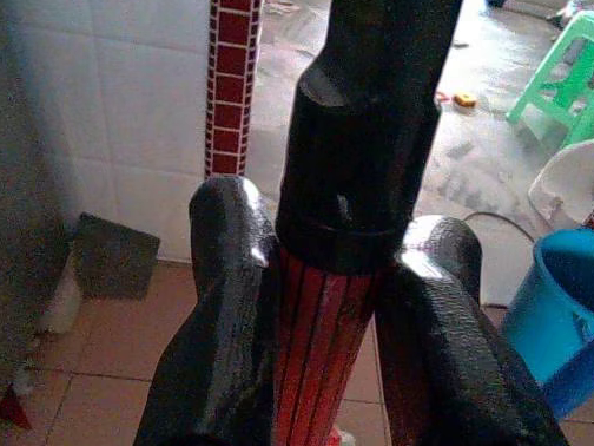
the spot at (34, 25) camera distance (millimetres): 703
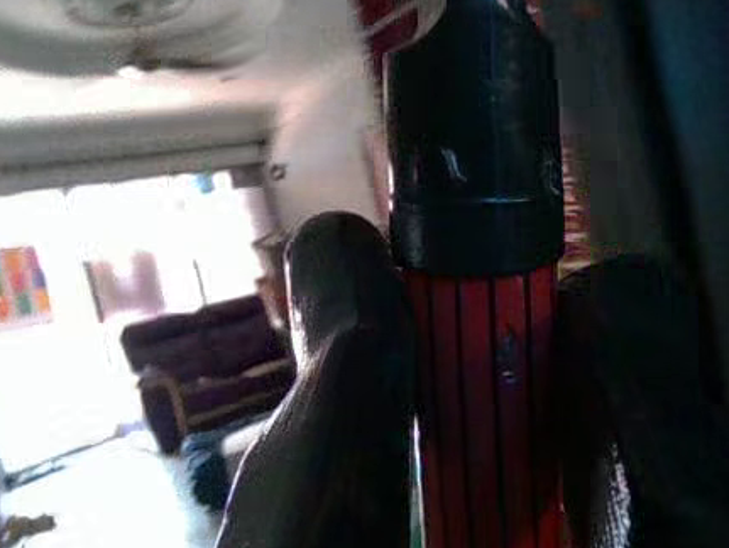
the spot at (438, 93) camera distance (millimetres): 79
